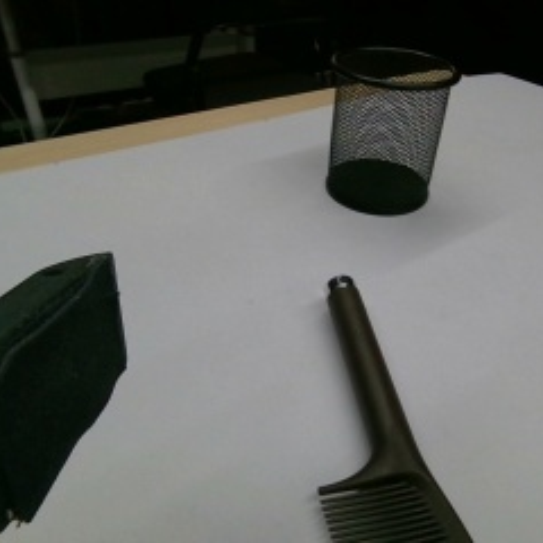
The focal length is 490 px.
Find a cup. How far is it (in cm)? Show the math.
Location: (397, 157)
Edges: (387, 214), (397, 47)
Apparent size = sqrt((397 - 387)^2 + (214 - 47)^2) = 167 px
Physical size: about 12.6 cm
Depth = focal length * physical size / apparent size = 490 * 12.6 / 167 = 37.0 cm
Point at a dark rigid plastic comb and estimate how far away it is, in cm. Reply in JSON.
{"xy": [383, 505], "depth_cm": 18.6}
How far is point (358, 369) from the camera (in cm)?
23.2
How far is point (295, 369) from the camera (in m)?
0.25
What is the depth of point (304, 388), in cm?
23.9
